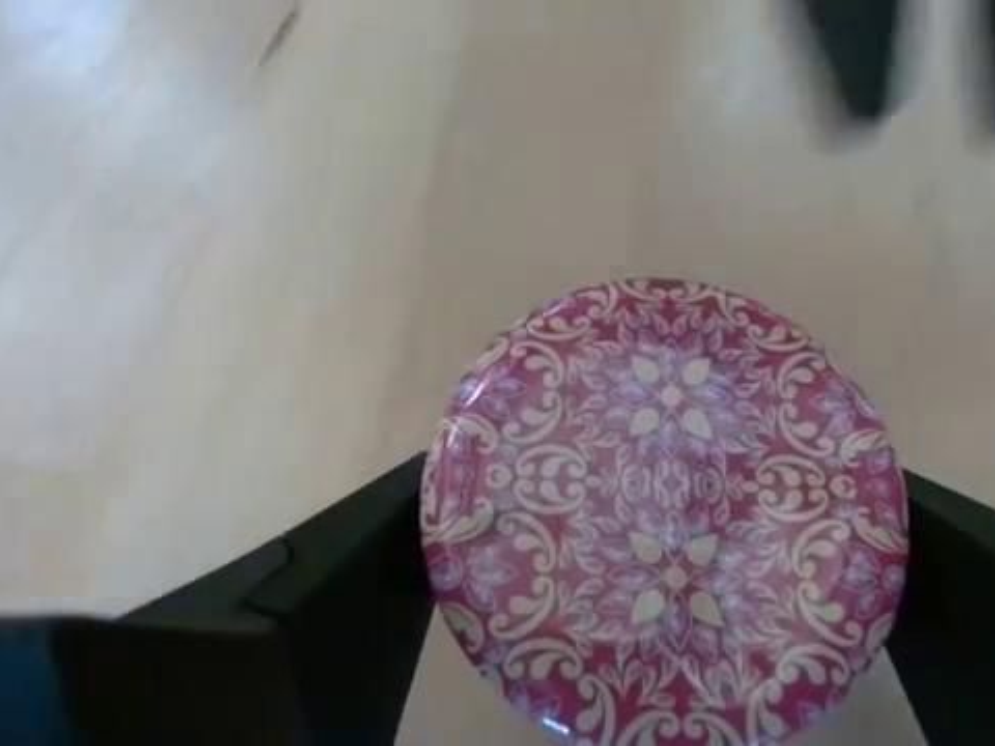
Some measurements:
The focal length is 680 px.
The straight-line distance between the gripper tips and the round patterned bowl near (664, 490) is 27 millimeters.
